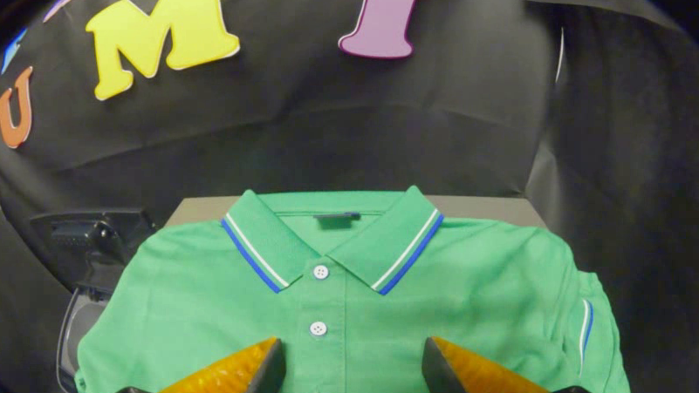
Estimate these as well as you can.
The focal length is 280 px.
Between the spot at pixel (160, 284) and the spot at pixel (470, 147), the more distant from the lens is the spot at pixel (470, 147).
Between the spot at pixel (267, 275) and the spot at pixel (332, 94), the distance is 0.483 m.
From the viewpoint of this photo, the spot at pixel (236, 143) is 0.586 m away.
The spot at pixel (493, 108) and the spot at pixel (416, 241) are 0.482 m apart.
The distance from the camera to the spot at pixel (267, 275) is 0.166 m.
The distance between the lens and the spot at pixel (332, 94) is 0.545 m.
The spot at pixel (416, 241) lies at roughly 0.182 m from the camera.
